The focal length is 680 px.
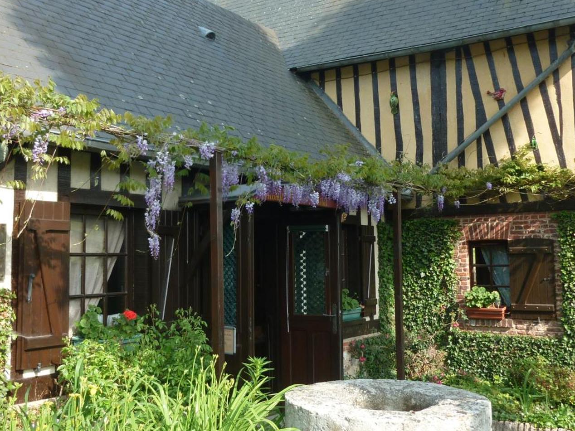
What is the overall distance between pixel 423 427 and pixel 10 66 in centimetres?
443

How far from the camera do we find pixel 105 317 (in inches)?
236

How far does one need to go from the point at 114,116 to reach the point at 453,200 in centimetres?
571

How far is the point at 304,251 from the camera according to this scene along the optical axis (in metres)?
8.26

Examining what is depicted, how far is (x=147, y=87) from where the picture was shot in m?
7.04

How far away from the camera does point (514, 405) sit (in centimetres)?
778

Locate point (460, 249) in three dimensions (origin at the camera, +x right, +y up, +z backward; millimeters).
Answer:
(2275, -443, -9159)

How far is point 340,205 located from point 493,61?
11.7ft

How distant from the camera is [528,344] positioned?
335 inches

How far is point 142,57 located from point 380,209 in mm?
3190

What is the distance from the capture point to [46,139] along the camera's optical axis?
14.0 feet

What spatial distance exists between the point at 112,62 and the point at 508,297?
573 cm

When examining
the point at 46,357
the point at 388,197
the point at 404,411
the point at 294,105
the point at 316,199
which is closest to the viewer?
the point at 404,411

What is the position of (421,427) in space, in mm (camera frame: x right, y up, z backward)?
(682, -1079, -3565)

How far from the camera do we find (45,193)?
544 centimetres

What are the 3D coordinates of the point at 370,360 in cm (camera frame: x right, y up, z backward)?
(105, -185, -883)

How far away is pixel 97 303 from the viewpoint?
5979 mm

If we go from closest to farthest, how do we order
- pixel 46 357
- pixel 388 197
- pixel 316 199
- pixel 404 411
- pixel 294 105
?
pixel 404 411
pixel 46 357
pixel 316 199
pixel 388 197
pixel 294 105

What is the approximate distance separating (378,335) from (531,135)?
10.7ft

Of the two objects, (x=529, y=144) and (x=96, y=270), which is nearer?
(x=96, y=270)

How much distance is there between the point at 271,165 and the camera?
560 centimetres

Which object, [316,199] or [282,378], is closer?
[316,199]
